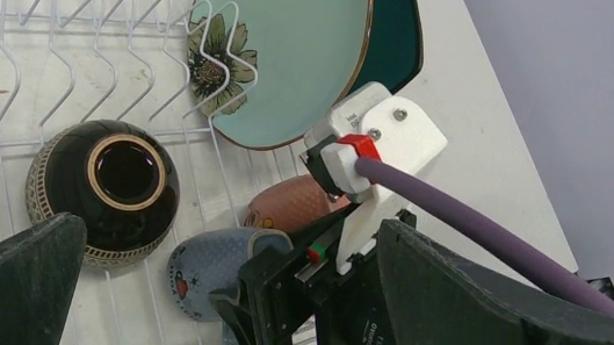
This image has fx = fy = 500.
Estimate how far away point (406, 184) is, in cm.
17.0
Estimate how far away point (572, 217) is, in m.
0.765
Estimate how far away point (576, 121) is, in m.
0.740
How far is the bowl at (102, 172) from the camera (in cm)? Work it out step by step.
Physical size ≈ 10.5 cm
Edge pixels: (46, 143), (164, 237)
Size in the image = √((164 - 46)² + (237 - 143)²) = 151 px
Depth = focal length · physical size / size in the image = 500 · 10.5 / 151 = 34.8 cm
